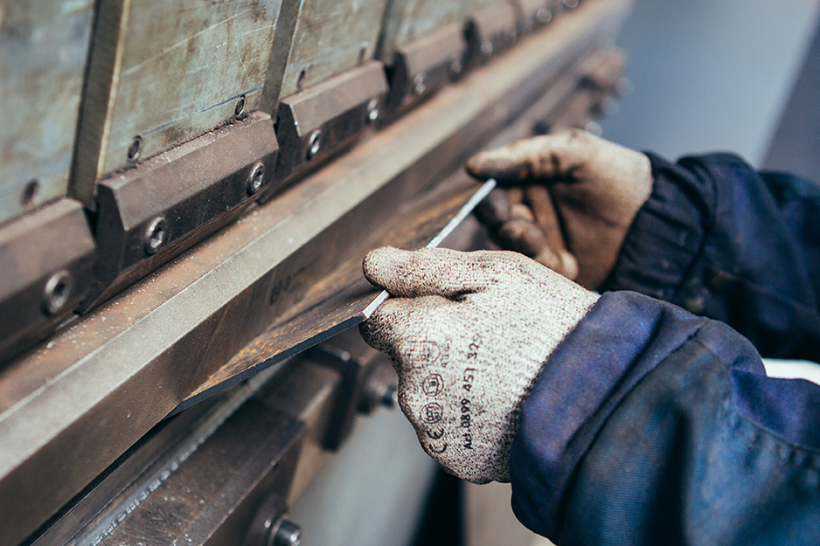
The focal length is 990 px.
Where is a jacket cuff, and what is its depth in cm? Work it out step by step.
Location: (587, 397)
Edge pixels: (514, 512), (649, 299)
Apparent span = sqrt((649 - 514)^2 + (512 - 299)^2) = 252 px
Real span: about 12.7 cm
Depth = focal length * real span / apparent span = 990 * 12.7 / 252 = 49.9 cm
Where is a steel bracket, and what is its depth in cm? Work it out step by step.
Location: (177, 200)
Edge pixels: (79, 307), (271, 128)
Apparent span = sqrt((271 - 79)^2 + (307 - 128)^2) = 262 px
Real span: about 12.7 cm
Depth = focal length * real span / apparent span = 990 * 12.7 / 262 = 48.0 cm
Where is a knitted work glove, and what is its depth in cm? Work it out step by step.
Location: (469, 345)
Edge pixels: (467, 252), (473, 481)
Apparent span = sqrt((473 - 467)^2 + (481 - 252)^2) = 229 px
Real span: about 12.2 cm
Depth = focal length * real span / apparent span = 990 * 12.2 / 229 = 52.7 cm
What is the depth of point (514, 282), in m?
0.53
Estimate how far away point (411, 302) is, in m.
0.54
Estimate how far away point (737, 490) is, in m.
0.47
